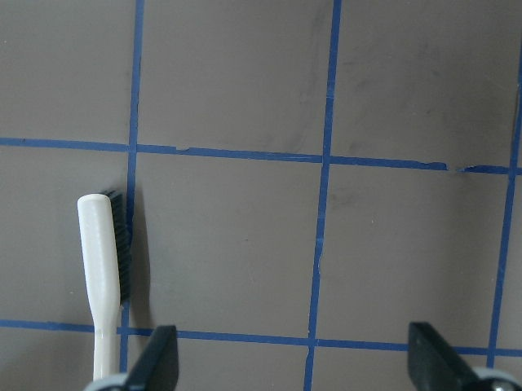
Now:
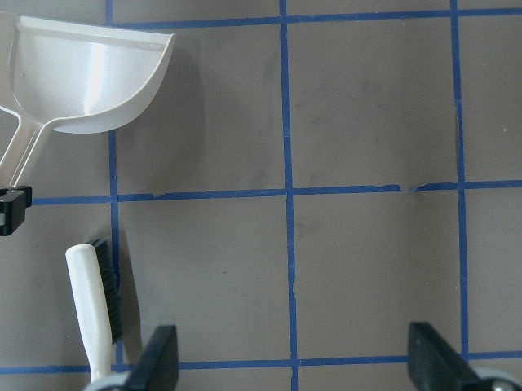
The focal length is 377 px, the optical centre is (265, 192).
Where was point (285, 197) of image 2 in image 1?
[320, 165]
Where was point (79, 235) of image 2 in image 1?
[93, 183]
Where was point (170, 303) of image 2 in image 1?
[184, 267]
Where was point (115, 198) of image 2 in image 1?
[134, 147]
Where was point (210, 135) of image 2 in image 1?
[245, 88]
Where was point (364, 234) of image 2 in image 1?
[401, 213]
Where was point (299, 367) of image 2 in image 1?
[316, 347]
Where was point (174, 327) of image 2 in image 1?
[186, 293]
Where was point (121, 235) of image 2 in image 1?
[137, 188]
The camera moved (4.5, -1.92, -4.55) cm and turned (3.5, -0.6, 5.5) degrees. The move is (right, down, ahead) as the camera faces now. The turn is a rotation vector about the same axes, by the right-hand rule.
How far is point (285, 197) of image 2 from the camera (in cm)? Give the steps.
Match in image 1: (320, 165)
Lens distortion: small
Without the rotation = (320, 165) rotated by (-3.5, 0.6, -5.5) degrees = (322, 183)
Shift in x = 322 - 285 = 37 px
Pixels from centre = 322 - 265 = 57 px
Depth = (focal length * move right - pixels from centre * move ahead) / shift = (377 * 4.5 - 57 * (-4.55)) / 37 = (1696.5 - (-259.35)) / 37 = 1955.85 / 37 = 52.9 cm
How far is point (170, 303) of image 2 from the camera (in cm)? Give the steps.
Match in image 1: (184, 267)
Lens distortion: small
Without the rotation = (184, 267) rotated by (-3.5, 0.6, -5.5) degrees = (196, 298)
Shift in x = 196 - 170 = 26 px
Pixels from centre = 196 - 265 = -69 px
Depth = (focal length * move right - pixels from centre * move ahead) / shift = (377 * 4.5 - (-69) * (-4.55)) / 26 = (1696.5 - 313.95) / 26 = 1382.55 / 26 = 53.2 cm
